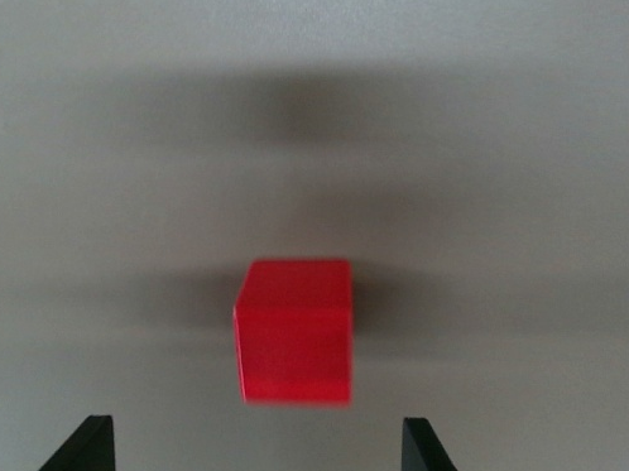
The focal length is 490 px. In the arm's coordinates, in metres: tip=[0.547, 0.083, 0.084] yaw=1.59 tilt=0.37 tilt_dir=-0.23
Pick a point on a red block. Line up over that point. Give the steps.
Red block: pixel (293, 316)
Spot straight below the gripper: (272, 359)
Error right in the picture ≈ 0.008 m
Error up in the picture ≈ 0.019 m
Picture right, in the arm's axes = (cos(yaw), sin(yaw)) = (cos(1.59), sin(1.59)) = (-0.019, 1.000)
Picture up, in the arm's axes = (-sin(yaw), cos(yaw)) = (-1.000, -0.019)
Move = error right × picture right + error up × picture up = 0.008 × (-0.019, 1.000) + 0.019 × (-1.000, -0.019) = (-0.019, 0.008) m
New position = tip + move = (0.547, 0.083) + (-0.019, 0.008) = (0.528, 0.091) m
Distance to move = √((-0.019)² + 0.008²) = 0.021 m
Lined up already (within 0.02 m)? 0.021 ≥ 0.02, so no
